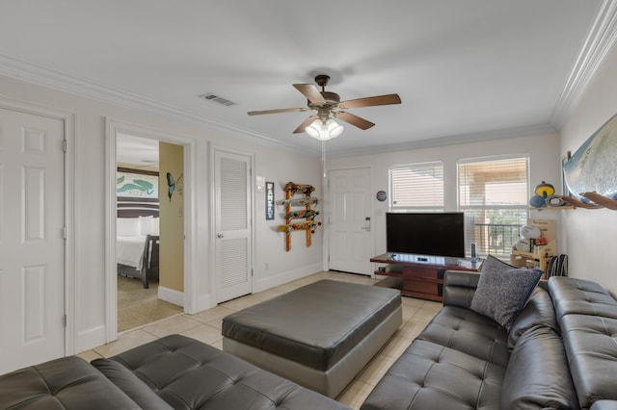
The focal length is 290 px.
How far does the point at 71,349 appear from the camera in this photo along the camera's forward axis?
2631 mm

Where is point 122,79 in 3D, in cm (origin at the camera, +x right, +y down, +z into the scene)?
(-165, -112, 259)

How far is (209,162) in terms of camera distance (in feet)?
12.8

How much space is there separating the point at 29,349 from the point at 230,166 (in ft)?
9.11

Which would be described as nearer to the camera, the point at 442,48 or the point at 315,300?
the point at 442,48

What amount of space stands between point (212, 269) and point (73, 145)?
207 centimetres

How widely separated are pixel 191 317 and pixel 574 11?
4331mm

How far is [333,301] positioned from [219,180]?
2.36 metres

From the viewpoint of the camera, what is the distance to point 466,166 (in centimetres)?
468

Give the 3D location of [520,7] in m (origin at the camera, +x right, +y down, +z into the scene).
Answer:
(1.23, -1.15, 1.69)

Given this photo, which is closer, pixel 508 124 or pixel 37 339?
pixel 37 339

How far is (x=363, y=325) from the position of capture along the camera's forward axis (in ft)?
7.34

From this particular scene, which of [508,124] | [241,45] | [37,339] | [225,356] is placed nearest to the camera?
[225,356]

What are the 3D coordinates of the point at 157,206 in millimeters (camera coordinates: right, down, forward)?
(-3863, 37, 7461)

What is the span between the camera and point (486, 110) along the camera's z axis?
11.3ft

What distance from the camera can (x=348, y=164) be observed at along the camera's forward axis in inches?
227

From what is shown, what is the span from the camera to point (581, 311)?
141cm

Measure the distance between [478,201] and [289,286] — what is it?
3.32 meters

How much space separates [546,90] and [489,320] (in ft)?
7.68

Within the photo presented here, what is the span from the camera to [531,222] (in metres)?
3.99

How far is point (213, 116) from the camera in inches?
144

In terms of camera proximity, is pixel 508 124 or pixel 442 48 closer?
pixel 442 48

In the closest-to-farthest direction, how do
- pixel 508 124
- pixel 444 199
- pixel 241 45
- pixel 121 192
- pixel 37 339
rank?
pixel 241 45 < pixel 37 339 < pixel 508 124 < pixel 444 199 < pixel 121 192
